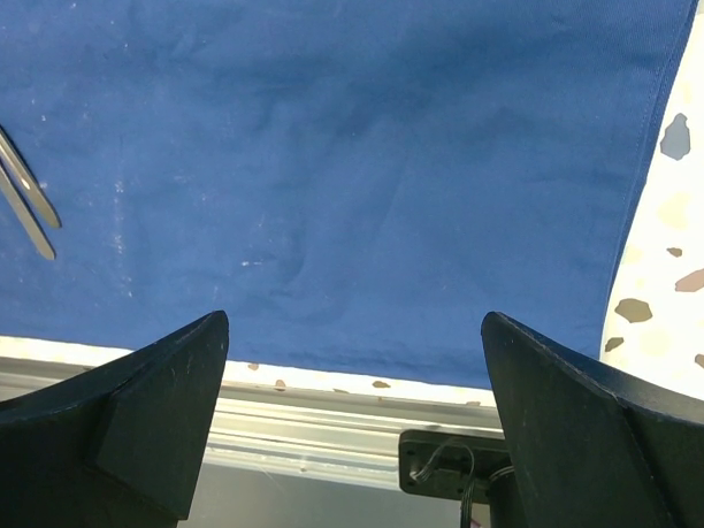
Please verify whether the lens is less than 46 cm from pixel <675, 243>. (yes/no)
Yes.
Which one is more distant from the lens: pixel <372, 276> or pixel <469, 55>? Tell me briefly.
That would be pixel <372, 276>.
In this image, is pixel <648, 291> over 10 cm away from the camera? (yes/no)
Yes.
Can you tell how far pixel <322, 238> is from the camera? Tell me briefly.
Approximately 26.5 cm.
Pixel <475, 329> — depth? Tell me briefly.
Close to 27.3 cm.
